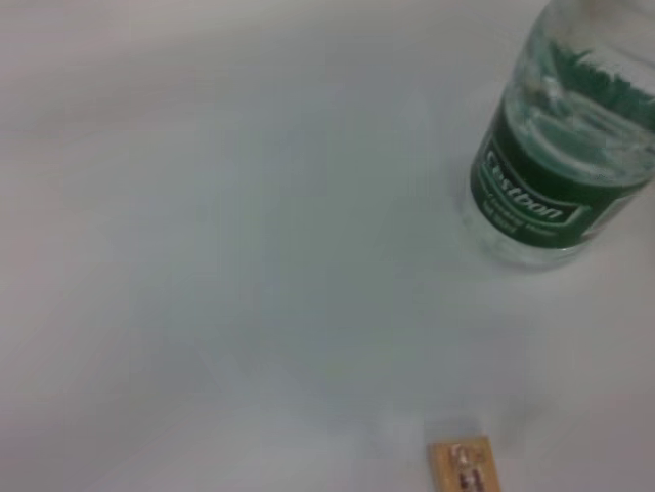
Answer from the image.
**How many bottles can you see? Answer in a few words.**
Just one.

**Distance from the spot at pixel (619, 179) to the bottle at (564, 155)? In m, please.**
They're about 0.020 meters apart.

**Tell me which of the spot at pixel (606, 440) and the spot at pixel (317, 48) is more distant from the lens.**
Farther: the spot at pixel (317, 48)

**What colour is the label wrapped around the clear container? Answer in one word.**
Green

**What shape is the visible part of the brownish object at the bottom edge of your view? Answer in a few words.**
Roughly rectangular.

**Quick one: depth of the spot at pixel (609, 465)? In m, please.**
0.243 meters from the camera.

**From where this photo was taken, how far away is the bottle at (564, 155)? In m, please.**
It's 0.195 meters away.

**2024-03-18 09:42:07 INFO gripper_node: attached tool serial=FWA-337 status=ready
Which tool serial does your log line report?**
The log line reports tool serial FWA-337.

